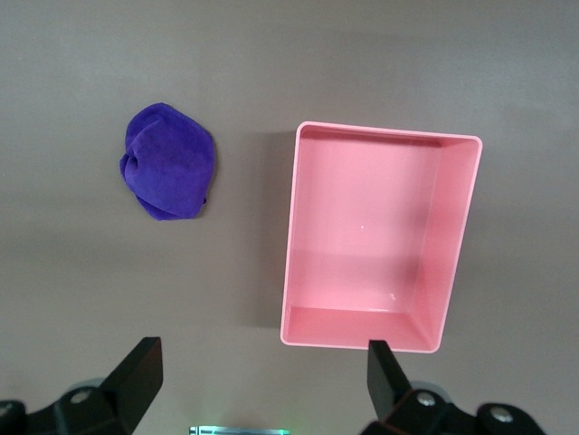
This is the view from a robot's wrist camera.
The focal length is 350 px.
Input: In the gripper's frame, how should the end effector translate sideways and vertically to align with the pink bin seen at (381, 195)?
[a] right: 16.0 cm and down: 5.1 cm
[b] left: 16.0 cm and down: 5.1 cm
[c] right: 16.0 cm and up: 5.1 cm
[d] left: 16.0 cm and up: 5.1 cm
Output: [c]
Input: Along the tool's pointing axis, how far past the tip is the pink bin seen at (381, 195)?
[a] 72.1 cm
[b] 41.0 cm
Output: [b]
